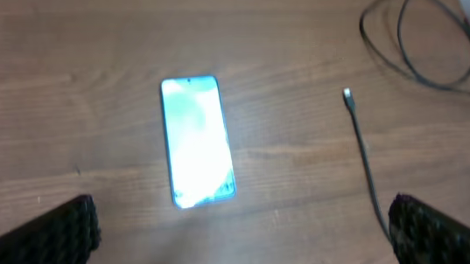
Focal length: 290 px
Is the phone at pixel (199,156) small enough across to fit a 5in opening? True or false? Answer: True.
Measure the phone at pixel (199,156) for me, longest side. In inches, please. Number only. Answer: 6.3
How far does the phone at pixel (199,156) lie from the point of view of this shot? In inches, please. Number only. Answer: 13.8
